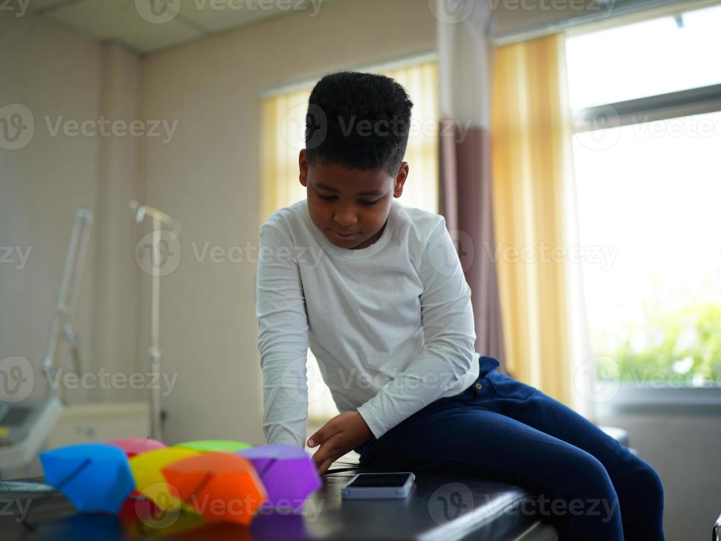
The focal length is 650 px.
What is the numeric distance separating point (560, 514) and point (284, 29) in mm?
3248

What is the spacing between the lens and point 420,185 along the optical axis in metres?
3.12

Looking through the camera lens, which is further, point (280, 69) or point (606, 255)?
point (280, 69)

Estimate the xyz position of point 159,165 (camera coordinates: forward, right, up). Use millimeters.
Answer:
(3927, -1224, 637)

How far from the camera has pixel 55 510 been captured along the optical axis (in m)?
0.76

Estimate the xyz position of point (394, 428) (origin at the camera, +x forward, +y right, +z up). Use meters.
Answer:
(1.11, 0.06, -0.27)

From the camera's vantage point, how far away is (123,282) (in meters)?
3.79

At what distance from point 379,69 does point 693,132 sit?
149cm

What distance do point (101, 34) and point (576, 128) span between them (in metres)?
2.70

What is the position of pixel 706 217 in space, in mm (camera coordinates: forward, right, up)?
(2732, 1434, 218)

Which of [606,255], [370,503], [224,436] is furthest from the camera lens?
[224,436]

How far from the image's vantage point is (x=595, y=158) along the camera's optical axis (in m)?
2.93

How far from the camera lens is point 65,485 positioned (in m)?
0.73

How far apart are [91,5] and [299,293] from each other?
9.61 ft

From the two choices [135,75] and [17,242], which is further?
[135,75]

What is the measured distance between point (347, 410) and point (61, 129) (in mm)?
3032

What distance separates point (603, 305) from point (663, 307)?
237mm

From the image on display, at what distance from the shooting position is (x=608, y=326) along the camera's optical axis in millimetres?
2837

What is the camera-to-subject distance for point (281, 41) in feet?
11.9

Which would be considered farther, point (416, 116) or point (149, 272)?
point (149, 272)

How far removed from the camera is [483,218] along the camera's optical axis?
2642 mm

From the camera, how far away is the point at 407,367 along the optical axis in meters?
1.15

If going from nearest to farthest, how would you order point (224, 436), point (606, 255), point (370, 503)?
point (370, 503) → point (606, 255) → point (224, 436)
